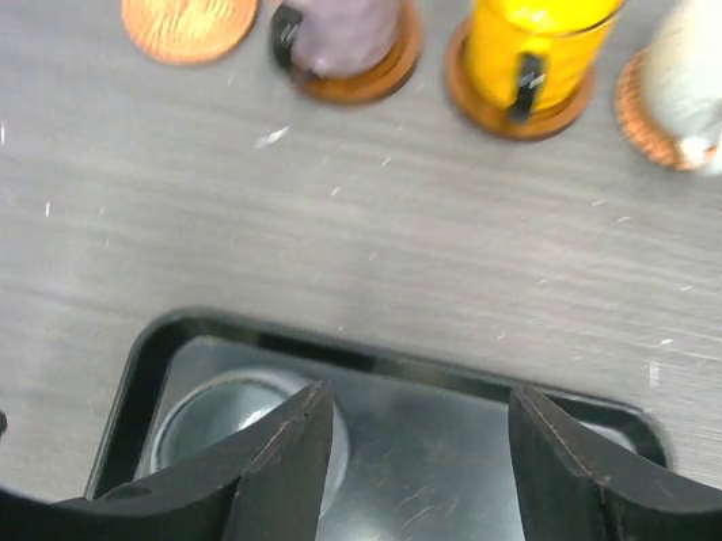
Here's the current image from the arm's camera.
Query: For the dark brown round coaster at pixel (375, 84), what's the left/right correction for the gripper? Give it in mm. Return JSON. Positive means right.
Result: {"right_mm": -34}
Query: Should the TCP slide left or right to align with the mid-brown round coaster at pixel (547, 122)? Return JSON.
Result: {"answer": "right"}
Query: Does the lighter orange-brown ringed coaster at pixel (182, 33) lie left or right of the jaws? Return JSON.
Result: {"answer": "left"}
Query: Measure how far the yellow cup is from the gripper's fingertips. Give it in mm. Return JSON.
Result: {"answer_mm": 243}
